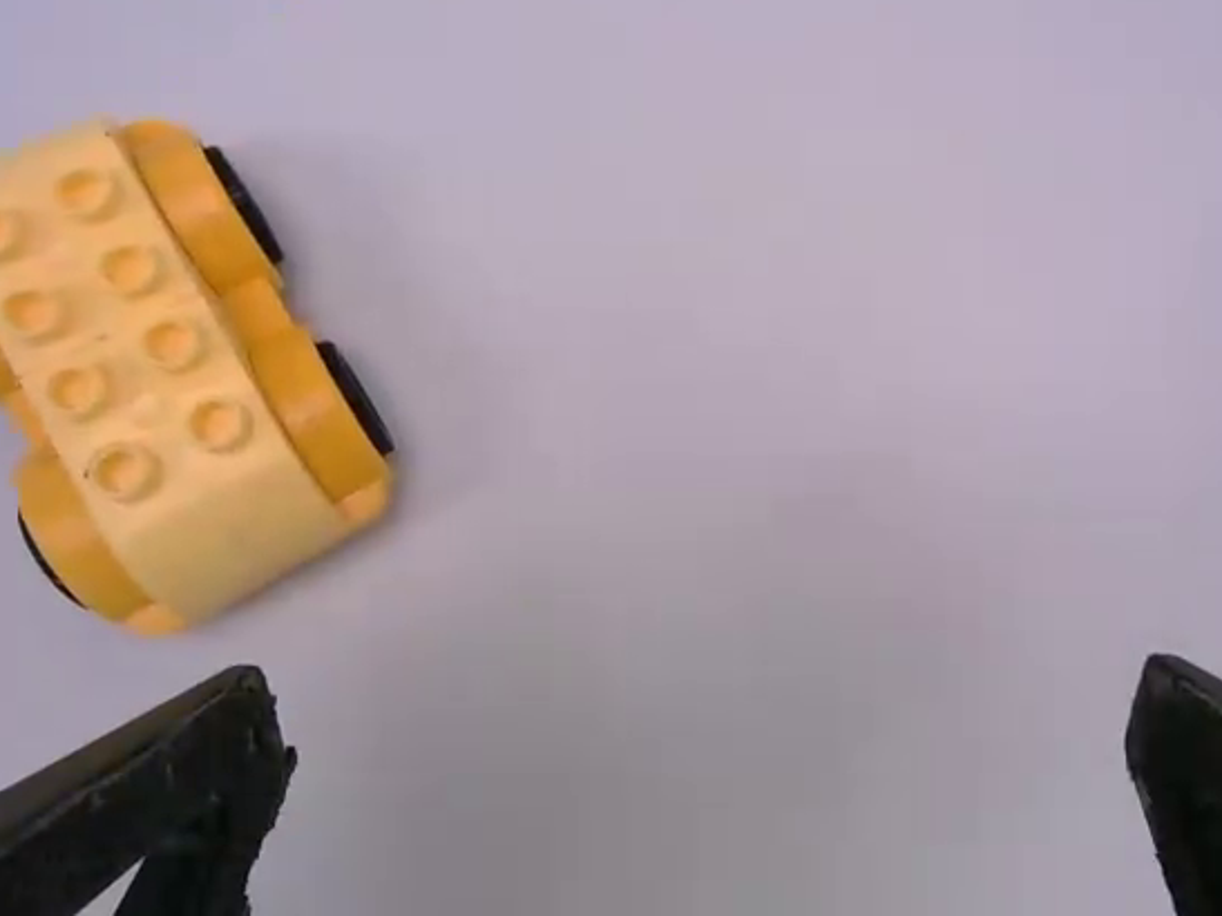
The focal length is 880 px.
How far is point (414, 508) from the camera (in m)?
0.19
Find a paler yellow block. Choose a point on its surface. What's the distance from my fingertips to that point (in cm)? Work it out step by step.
Where the fingertips would meet: at (706, 711), depth: about 9.5 cm
Paler yellow block: at (213, 447), depth: about 14.8 cm
Ahead = object depth - fingertip depth = 14.8 - 9.5 = 5.3 cm
Right of the fingertips: about -8.4 cm
Down from the fingertips: about -2.5 cm
Straight-line distance = sqrt(ahead^2 + right^2 + down^2) = sqrt(5.3^2 + (-8.4)^2 + (-2.5)^2) = 10.2 cm
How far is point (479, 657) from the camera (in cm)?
18.7
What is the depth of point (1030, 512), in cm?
22.0
